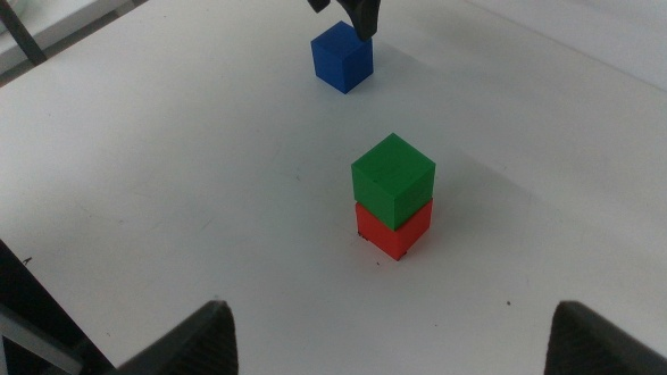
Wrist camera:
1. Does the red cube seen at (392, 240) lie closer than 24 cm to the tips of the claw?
Nope.
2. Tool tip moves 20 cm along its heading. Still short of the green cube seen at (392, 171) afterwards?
Yep.
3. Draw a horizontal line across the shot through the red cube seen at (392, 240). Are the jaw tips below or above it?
In the shot, the jaw tips are below the red cube seen at (392, 240).
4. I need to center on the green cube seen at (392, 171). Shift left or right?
Easy: right.
